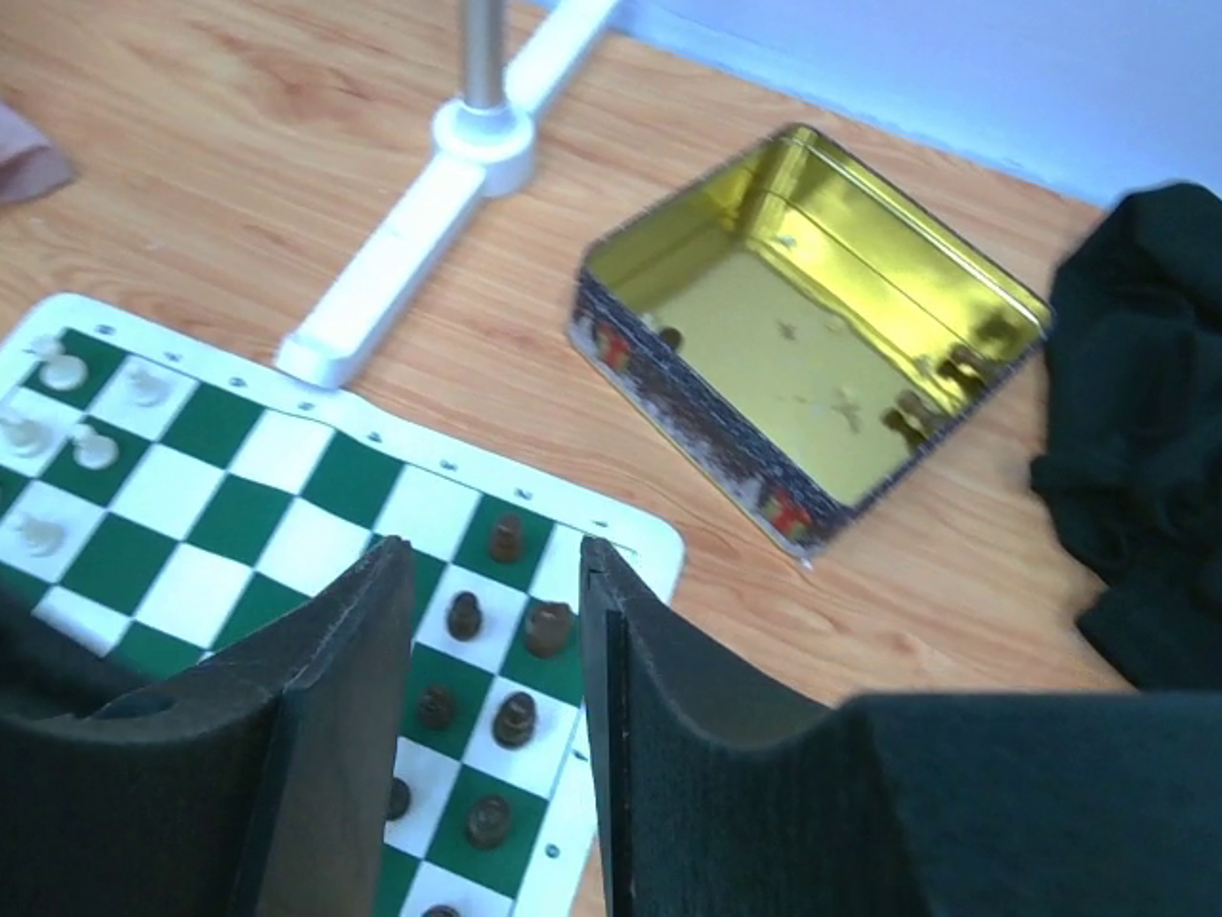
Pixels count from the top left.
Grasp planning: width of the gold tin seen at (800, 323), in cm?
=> 18.0 cm
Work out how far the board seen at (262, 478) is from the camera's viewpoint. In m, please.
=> 0.369 m
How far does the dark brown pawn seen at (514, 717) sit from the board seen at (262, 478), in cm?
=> 15.5 cm
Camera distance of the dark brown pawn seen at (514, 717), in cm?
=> 31.3 cm
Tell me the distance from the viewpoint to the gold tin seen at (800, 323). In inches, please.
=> 17.2 in
